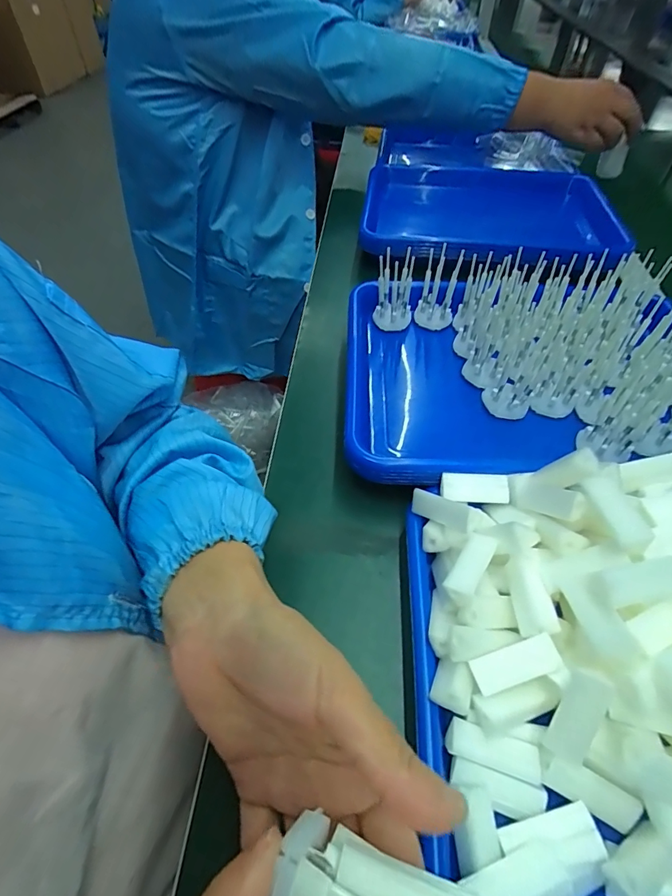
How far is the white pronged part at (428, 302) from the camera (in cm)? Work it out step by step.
Endpoints: (446, 245), (426, 329)
True span: about 8.6 cm
Span in the image = sqrt((446 - 426)^2 + (329 - 245)^2) = 86 px
Focal length: about 440 px
Distance = focal length * true span / span in the image = 440 * 8.6 / 86 = 44.0 cm
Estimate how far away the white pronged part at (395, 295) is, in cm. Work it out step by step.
Endpoints: (388, 249), (385, 331)
True span: about 8.2 cm
Span in the image = sqrt((388 - 385)^2 + (331 - 249)^2) = 82 px
Distance = focal length * true span / span in the image = 440 * 8.2 / 82 = 44.0 cm
